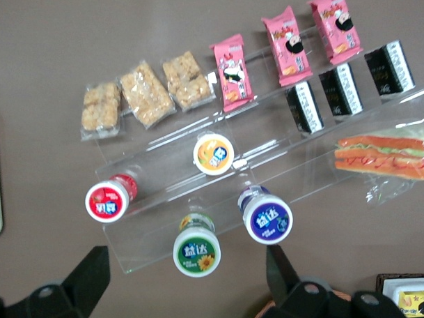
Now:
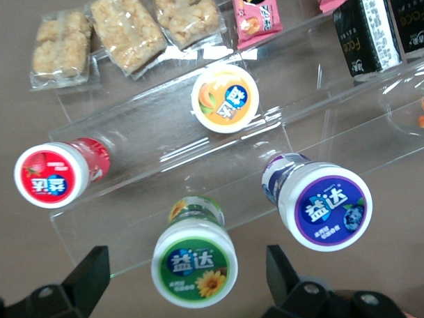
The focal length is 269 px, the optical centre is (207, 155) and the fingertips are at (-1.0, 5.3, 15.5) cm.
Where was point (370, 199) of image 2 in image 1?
[291, 214]
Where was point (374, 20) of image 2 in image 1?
[305, 103]
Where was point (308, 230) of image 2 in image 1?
[258, 232]
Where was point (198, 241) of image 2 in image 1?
[199, 239]
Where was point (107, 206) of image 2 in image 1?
[140, 220]
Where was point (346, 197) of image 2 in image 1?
[278, 213]
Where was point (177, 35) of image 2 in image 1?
[182, 101]
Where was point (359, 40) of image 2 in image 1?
[298, 113]
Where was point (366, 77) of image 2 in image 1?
[305, 134]
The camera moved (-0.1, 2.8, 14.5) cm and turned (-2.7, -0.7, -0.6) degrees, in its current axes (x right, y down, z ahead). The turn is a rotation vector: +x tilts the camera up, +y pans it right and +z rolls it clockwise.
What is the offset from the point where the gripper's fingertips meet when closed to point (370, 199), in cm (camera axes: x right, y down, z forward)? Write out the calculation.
Same point in image 1: (291, 214)
Lens distortion: small
Corrected for the turn = (291, 214) rotated by (2.7, 0.7, 0.6) degrees = (293, 202)
Shift in x = 293 - 370 = -77 px
Pixels from centre = 293 - 207 = 86 px
Depth = (focal length · move right - pixels from centre · move ahead) / shift = (269 · (-0.1) - 86 · 14.5) / (-77) = (-26.9 - 1247) / (-77) = -1273.9 / (-77) = 16.5 cm
Right of the camera = (x - centre x) · depth / focal length = (370 - 207) · 16.5 / 269 = 10.0 cm
Down from the camera = (y - centre y) · depth / focal length = (199 - 155) · 16.5 / 269 = 2.7 cm
From the fingertips = (right, down, depth) - fingertips = (10.0, 2.7, 16.5) - (-1.0, 5.3, 15.5) = (11.0, -2.6, 1.0) cm
Between the fingers? no
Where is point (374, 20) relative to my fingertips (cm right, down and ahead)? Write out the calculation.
Same point in image 1: (305, 103)
Lens distortion: small
Corrected for the turn = (305, 103) rotated by (2.7, 0.7, 0.6) degrees = (310, 91)
Shift in y = 91 - 20 = 71 px
Pixels from centre = 91 - 155 = -64 px
Depth = (focal length · move down - pixels from centre · move ahead) / shift = (269 · 2.8 - (-64) · 14.5) / 71 = (753.2 - (-928)) / 71 = 1681.2 / 71 = 23.7 cm
Right of the camera ≈ 15.0 cm
Down from the camera ≈ -12.1 cm
From the fingertips = (right, down, depth) - fingertips = (15.0, -12.1, 23.7) - (-1.0, 5.3, 15.5) = (16.0, -17.4, 8.2) cm
Between the fingers? no
